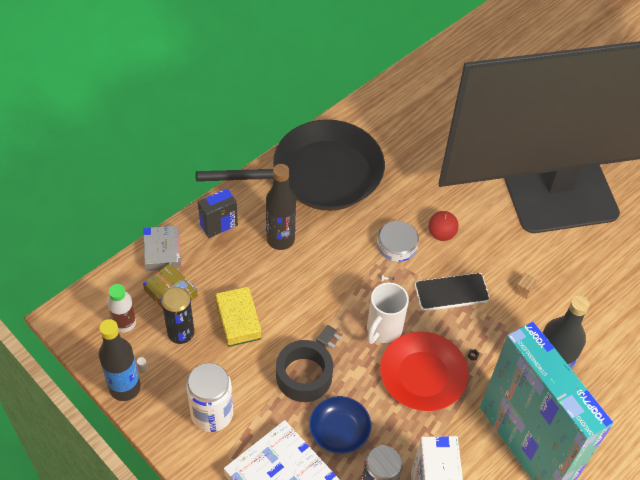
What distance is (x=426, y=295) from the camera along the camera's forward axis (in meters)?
2.094

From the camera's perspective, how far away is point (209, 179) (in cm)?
217.1

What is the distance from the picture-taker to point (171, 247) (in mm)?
2115

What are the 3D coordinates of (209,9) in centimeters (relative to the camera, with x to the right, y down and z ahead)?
(-37.9, -79.0, 356.4)

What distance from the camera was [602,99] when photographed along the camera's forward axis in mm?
1992

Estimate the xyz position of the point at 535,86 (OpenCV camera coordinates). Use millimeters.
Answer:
(398, -283, 1919)

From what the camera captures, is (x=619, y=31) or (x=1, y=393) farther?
(x=619, y=31)

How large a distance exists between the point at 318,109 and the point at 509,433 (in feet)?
5.463

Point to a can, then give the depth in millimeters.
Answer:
(397, 241), 2133 millimeters

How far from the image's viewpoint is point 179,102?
130.89 inches

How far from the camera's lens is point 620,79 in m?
1.951

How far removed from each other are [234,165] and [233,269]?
1110mm

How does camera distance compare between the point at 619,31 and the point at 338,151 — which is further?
the point at 619,31

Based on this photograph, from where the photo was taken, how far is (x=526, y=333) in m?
1.736

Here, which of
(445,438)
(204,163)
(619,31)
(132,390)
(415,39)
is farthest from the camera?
(415,39)

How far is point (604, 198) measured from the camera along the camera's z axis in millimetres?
2245

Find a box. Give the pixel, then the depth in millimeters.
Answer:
[162,247], 2114 millimeters

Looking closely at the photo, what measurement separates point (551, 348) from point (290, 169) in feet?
2.558

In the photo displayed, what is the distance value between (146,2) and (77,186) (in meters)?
0.804
